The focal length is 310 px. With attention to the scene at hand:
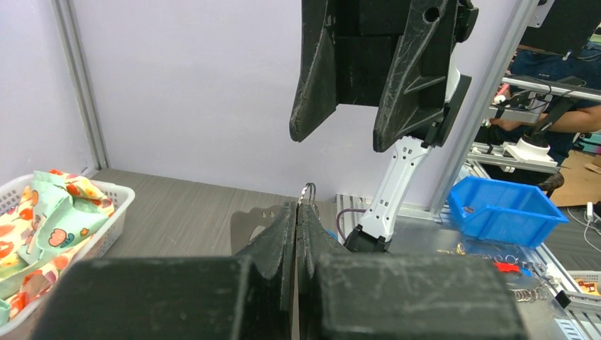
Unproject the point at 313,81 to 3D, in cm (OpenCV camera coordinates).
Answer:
(0.8, -5.5, 18.6)

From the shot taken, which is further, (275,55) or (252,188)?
(252,188)

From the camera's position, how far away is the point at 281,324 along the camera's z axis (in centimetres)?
6.5

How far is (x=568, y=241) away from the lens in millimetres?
2197

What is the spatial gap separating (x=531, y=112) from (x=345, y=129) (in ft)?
1.80

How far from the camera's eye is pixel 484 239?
0.83m

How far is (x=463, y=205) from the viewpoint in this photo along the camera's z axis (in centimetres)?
93.4

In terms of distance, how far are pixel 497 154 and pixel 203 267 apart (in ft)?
5.04

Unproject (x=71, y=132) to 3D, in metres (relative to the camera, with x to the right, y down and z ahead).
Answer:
(-0.618, -0.108, 0.819)

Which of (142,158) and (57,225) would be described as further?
(142,158)

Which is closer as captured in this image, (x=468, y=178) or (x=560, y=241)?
(x=468, y=178)

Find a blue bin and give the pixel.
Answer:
(507, 208)

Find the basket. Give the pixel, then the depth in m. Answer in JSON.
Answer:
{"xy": [107, 205], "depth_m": 0.667}

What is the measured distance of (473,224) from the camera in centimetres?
81.6

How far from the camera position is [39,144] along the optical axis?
28.48 inches

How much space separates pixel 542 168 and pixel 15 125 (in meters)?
1.73

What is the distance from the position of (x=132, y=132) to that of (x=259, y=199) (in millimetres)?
414

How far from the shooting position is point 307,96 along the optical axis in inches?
7.16

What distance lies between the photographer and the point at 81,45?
0.77m

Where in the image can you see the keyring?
[309, 187]
